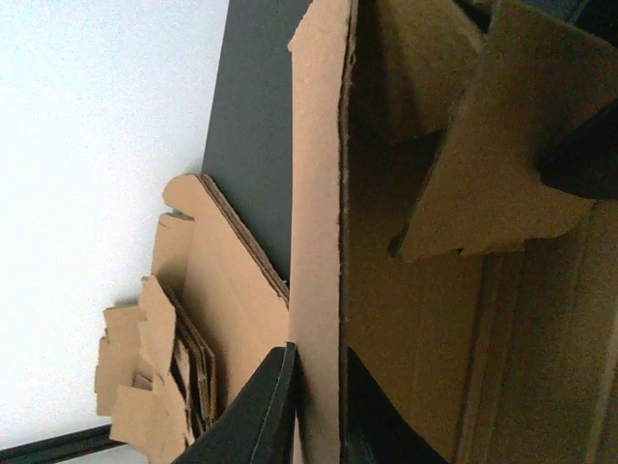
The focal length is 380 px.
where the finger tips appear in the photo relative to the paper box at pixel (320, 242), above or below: below
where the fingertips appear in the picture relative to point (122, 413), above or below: above
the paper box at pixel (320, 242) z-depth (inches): 2.9
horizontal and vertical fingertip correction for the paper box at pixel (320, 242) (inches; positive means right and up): +0.1, +1.5
